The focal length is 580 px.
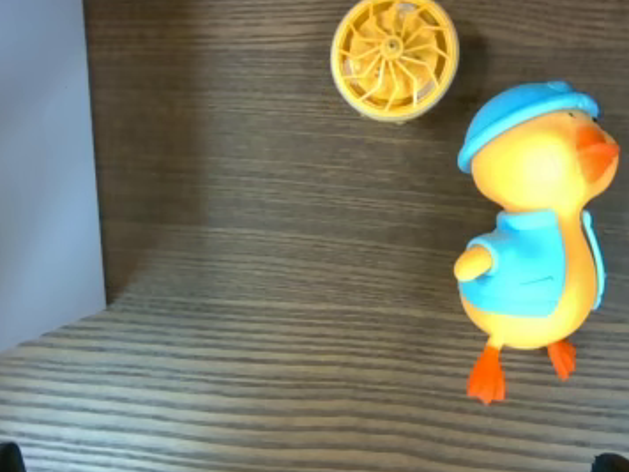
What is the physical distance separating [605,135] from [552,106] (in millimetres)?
23

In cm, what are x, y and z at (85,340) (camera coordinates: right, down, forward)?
(-11.9, 5.5, 29.7)

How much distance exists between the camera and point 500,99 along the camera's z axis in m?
0.220

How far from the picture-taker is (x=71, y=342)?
298 mm

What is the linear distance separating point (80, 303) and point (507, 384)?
0.671 feet

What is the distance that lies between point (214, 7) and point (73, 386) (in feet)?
0.672

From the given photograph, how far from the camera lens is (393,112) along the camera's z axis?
238mm

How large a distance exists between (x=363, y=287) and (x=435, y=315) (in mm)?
36

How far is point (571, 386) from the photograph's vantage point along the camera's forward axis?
10.19 inches

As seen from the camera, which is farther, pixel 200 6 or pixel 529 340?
pixel 200 6

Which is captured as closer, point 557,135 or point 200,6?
point 557,135

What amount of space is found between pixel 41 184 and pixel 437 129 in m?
0.174

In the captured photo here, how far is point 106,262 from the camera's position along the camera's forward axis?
29.1 cm

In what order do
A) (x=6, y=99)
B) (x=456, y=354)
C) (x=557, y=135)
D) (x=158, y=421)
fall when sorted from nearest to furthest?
1. (x=557, y=135)
2. (x=6, y=99)
3. (x=456, y=354)
4. (x=158, y=421)

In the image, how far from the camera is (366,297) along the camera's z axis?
10.66 inches

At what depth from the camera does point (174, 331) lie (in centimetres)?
28.8

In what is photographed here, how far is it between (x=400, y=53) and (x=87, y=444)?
9.91 inches

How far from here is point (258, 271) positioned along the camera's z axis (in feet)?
0.912

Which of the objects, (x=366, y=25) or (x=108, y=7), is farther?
(x=108, y=7)

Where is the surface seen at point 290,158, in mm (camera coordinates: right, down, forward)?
(-11, -36, 271)

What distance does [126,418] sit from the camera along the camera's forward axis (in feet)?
0.973

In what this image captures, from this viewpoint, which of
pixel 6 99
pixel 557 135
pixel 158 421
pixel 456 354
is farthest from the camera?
pixel 158 421

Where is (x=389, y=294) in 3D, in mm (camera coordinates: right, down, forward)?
(35, 28, 269)
